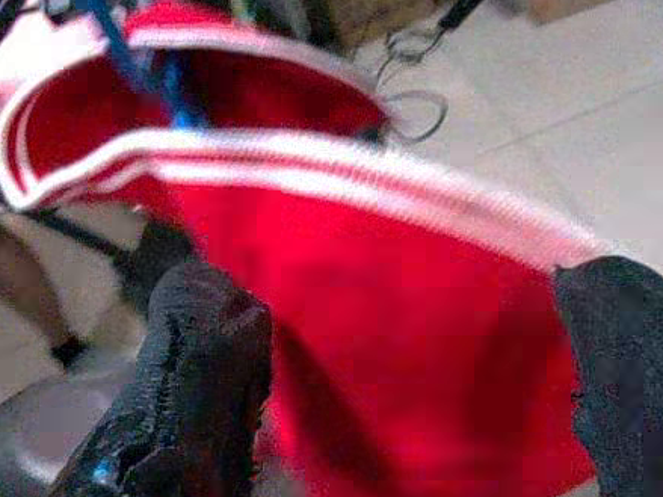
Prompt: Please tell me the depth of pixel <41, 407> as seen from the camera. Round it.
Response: 41 centimeters

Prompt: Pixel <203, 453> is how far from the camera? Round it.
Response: 7 centimeters

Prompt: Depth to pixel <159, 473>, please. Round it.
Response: 6 centimeters

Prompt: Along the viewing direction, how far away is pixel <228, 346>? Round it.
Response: 8 centimeters

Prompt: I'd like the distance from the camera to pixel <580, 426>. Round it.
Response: 9 centimeters

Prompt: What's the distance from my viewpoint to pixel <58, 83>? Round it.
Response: 17 centimeters

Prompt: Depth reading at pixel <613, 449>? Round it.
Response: 8 centimeters

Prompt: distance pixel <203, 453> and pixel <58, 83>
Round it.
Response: 14 centimeters

